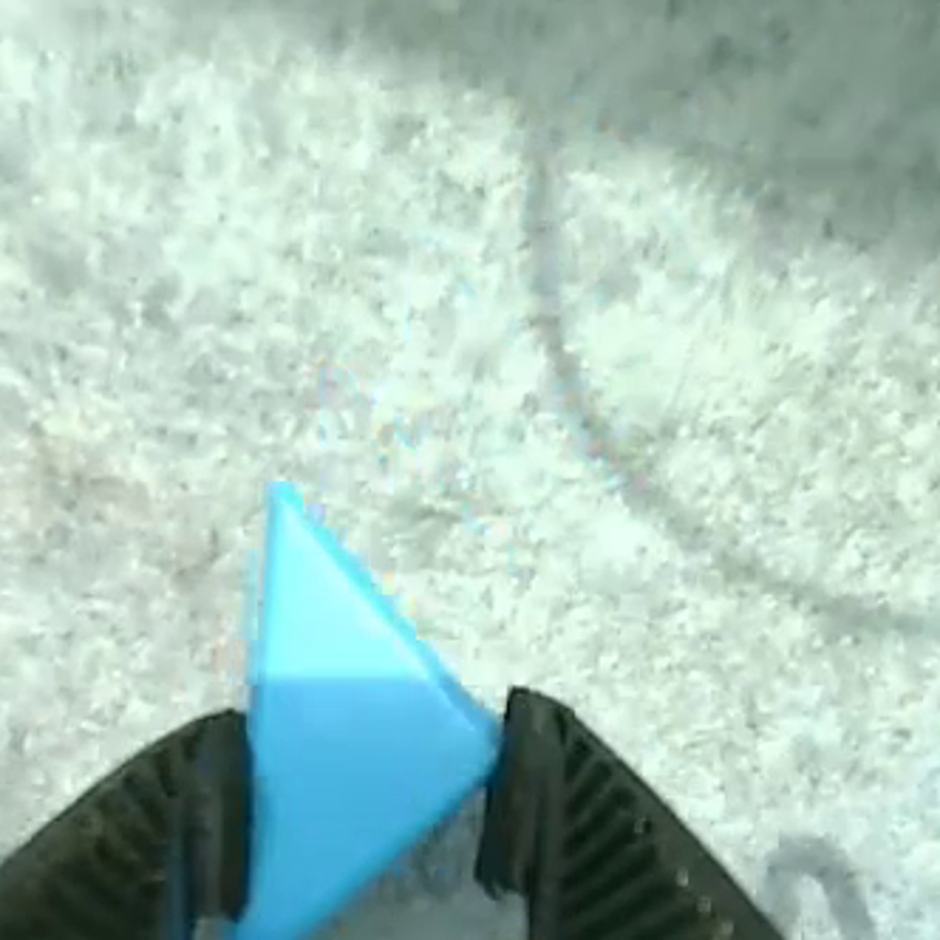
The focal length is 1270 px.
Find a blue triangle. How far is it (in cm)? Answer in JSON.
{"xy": [332, 720], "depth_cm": 12.2}
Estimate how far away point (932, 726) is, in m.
0.146
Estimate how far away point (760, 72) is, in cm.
13.6
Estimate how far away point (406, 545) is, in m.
0.142
